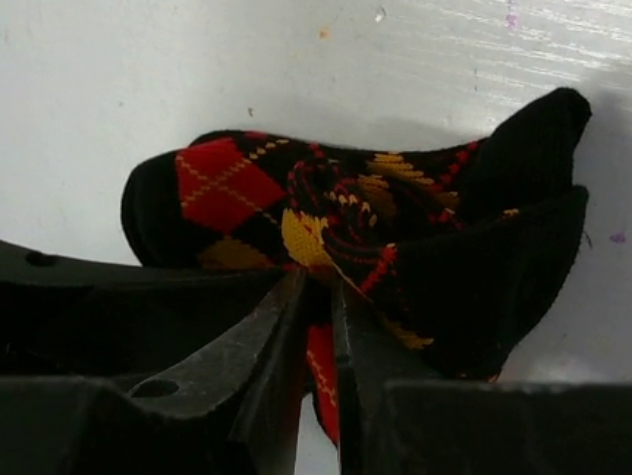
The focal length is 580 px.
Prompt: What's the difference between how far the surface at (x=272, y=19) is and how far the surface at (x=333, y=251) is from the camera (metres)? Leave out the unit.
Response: 0.051

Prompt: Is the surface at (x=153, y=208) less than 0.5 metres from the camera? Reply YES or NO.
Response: YES

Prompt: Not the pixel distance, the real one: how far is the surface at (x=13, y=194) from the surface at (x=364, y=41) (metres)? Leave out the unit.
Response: 0.313

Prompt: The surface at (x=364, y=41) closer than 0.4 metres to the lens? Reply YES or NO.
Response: YES

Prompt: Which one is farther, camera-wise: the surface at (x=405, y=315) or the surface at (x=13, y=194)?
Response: surface at (x=13, y=194)

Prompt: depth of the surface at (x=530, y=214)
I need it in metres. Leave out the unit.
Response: 0.114

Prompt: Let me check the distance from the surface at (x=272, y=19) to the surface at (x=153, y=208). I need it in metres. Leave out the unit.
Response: 0.077

